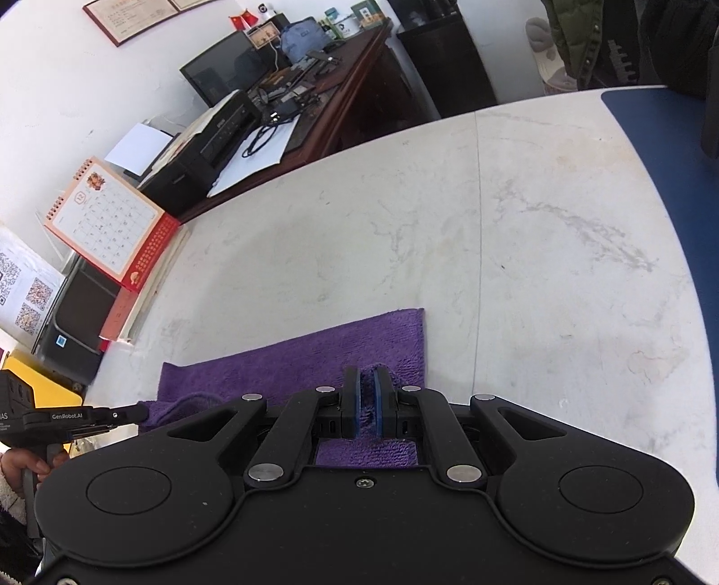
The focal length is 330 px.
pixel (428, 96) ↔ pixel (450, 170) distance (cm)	152.1
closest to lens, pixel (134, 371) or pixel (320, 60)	pixel (134, 371)
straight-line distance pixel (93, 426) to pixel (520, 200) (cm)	43.3
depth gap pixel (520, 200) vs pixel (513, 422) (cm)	17.0
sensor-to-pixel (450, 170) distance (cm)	31.0
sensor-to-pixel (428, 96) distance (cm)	150.6
